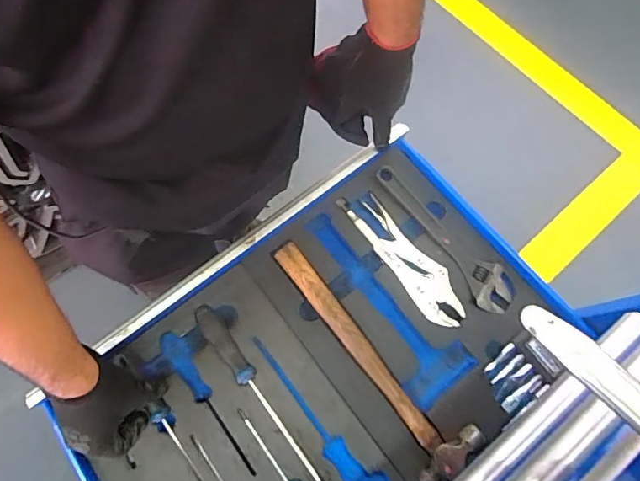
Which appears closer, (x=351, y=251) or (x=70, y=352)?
(x=70, y=352)

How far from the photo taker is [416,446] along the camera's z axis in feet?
1.987

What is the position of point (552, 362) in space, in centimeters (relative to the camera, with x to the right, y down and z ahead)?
(28.7, 14.9, 63.9)

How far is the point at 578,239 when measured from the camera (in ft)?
4.894

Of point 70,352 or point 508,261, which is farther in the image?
point 508,261

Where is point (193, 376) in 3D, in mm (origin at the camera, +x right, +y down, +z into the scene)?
(-167, 175, 614)

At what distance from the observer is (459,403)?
2.074 ft

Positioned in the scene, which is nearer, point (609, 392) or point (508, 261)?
point (609, 392)

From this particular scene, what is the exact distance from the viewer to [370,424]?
0.606 metres

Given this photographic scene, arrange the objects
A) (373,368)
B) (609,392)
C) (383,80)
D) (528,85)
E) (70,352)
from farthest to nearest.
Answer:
1. (528,85)
2. (373,368)
3. (383,80)
4. (70,352)
5. (609,392)

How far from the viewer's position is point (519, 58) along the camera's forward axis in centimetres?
154.5

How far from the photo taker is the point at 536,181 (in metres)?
1.538

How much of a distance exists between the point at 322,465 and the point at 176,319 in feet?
0.816

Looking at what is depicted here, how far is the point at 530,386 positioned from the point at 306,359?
28.5 cm

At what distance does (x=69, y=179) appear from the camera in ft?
1.645

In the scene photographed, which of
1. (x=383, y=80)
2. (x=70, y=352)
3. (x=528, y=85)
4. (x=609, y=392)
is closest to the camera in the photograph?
(x=609, y=392)

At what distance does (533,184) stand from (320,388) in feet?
3.957

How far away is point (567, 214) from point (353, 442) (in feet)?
3.914

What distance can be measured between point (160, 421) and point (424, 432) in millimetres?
321

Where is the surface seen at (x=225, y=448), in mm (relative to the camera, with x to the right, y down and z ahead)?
(-117, 248, 586)

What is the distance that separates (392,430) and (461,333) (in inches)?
5.96

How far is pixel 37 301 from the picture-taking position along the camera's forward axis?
0.389 meters

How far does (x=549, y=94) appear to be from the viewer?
152.7 centimetres
